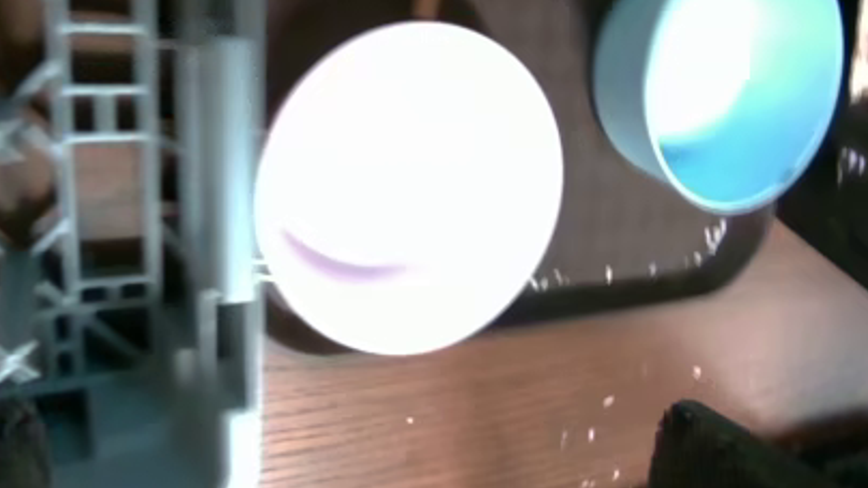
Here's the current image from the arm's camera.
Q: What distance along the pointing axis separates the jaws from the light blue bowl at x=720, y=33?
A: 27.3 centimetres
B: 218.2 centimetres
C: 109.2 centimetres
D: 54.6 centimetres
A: A
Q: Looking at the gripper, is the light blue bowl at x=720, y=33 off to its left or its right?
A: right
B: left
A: A
